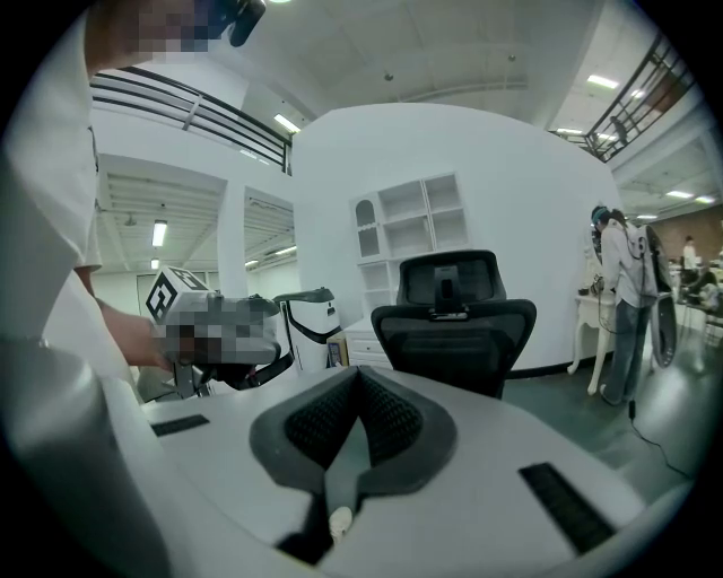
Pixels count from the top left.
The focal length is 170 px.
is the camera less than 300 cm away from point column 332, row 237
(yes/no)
Yes
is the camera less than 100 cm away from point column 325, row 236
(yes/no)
No
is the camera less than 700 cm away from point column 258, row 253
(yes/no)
Yes
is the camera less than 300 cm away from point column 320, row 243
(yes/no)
Yes
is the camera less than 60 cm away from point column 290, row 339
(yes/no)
No
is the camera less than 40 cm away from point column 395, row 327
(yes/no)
No
